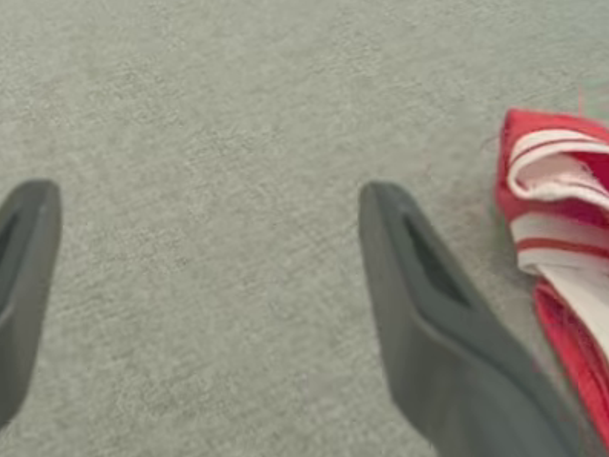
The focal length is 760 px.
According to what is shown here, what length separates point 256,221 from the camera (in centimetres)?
20.9

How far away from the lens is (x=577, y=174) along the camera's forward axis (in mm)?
201

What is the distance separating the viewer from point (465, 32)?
12.33 inches

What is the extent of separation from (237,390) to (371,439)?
3.1cm

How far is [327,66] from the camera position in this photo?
27.4 centimetres

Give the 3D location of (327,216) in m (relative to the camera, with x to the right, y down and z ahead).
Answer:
(0.007, -0.003, 0.215)

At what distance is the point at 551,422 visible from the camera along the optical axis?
7.7 centimetres

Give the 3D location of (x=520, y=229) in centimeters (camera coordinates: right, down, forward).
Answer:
(5.5, 0.0, 20.3)

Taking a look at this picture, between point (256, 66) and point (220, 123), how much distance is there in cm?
3.9

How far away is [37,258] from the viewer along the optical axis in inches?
3.62

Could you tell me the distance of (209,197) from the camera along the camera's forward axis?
212 millimetres

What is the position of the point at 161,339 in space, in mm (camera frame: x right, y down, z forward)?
(-33, 26, 177)

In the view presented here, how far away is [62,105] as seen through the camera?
0.235 metres

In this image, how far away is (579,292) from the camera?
0.634 ft

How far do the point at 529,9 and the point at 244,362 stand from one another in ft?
0.761
